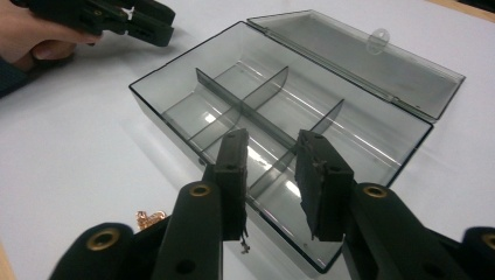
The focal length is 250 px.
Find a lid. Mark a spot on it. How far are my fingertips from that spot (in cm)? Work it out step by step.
Where the fingertips would meet: at (267, 154), depth ≈ 11.2 cm
Lid: at (403, 78), depth ≈ 25.2 cm
Ahead = object depth − fingertip depth = 25.2 − 11.2 = 14.0 cm
Right of the fingertips ≈ 14.7 cm
Down from the fingertips ≈ -6.7 cm
Straight-line distance = √(ahead² + right² + down²) = √(14.0² + 14.7² + (-6.7)²) = 21.4 cm
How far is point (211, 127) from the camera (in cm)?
19.8
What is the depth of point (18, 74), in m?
0.249
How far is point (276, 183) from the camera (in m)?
0.191
